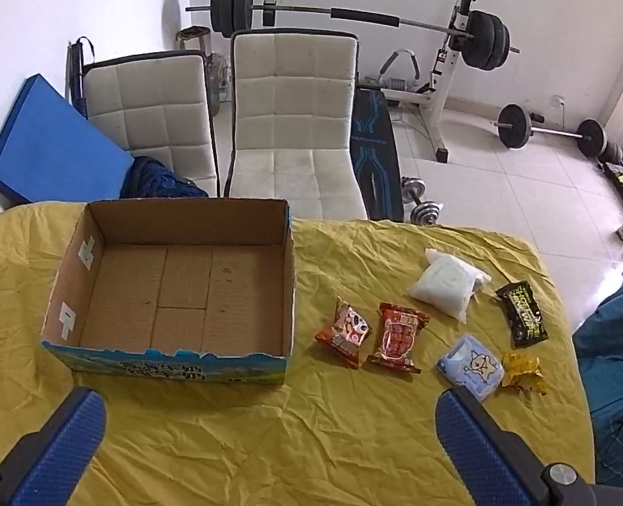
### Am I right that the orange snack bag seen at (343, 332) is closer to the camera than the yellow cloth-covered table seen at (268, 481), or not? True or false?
false

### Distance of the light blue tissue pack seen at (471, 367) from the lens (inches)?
22

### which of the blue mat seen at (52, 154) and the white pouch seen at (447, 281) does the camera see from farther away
blue mat

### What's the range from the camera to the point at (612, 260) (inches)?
69

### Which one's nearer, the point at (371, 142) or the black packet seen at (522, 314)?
black packet seen at (522, 314)

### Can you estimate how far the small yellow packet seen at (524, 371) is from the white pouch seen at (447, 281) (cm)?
19

